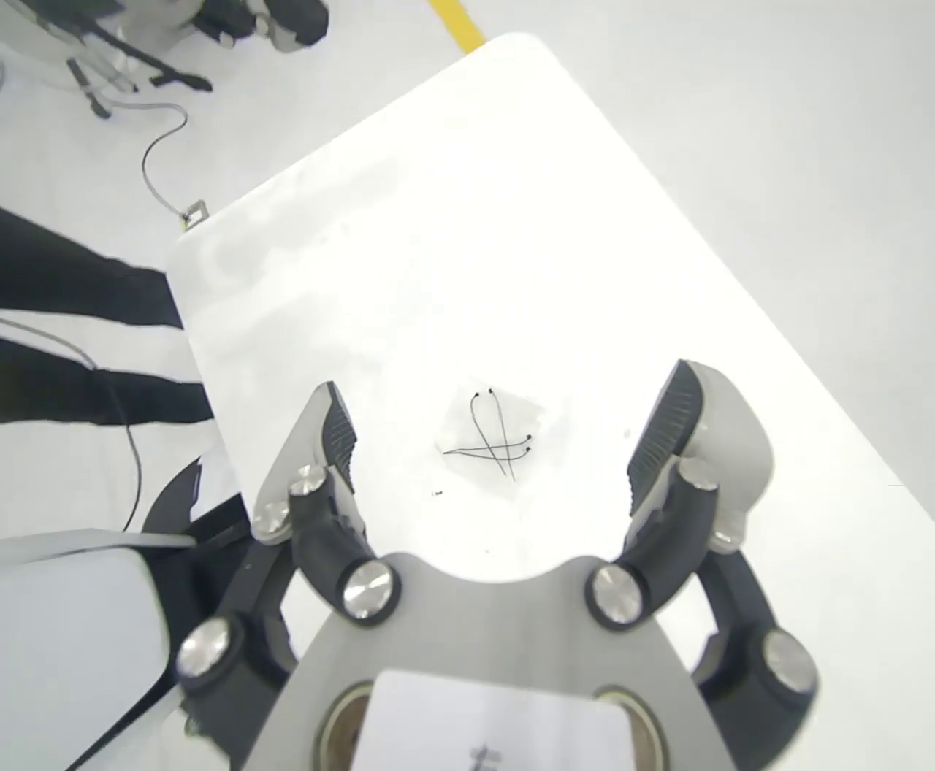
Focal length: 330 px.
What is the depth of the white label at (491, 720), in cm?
4.4
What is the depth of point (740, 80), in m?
0.867
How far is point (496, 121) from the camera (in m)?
0.419
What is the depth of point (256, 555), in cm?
7.7
